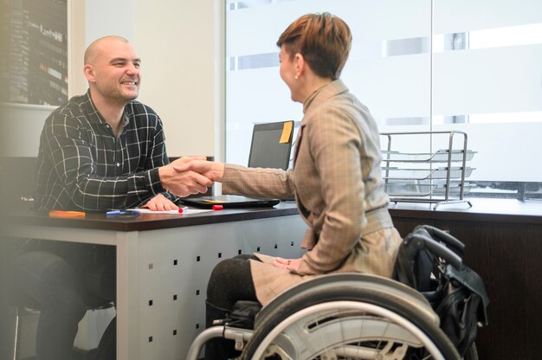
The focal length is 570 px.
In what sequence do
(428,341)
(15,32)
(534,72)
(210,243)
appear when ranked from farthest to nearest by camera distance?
(534,72) → (210,243) → (428,341) → (15,32)

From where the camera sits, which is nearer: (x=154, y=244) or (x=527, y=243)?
(x=154, y=244)

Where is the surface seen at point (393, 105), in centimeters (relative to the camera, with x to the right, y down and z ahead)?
(64, -39, 298)

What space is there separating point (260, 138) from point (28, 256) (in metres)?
1.16

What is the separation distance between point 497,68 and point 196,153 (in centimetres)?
175

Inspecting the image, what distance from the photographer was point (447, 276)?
1.25m

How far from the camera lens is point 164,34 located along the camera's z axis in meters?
3.51

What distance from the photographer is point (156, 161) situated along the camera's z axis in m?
2.21

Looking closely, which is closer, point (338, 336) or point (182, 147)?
point (338, 336)

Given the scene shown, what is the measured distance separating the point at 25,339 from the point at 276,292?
1.47 meters

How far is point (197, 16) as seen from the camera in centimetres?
346

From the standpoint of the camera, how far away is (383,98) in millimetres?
3010

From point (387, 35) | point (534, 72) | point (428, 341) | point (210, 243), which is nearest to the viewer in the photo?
point (428, 341)

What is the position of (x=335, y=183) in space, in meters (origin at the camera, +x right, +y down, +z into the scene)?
(0.14, 0.01, 1.22)

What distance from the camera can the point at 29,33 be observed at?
0.33 metres

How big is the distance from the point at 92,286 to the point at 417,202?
1.23 meters

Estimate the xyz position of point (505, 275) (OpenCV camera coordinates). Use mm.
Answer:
(747, 305, 1825)

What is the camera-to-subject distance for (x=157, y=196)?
75.1 inches

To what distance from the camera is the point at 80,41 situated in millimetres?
3191

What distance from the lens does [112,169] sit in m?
2.04

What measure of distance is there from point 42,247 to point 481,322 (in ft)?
4.14

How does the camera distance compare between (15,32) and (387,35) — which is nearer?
(15,32)

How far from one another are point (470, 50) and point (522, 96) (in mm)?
342
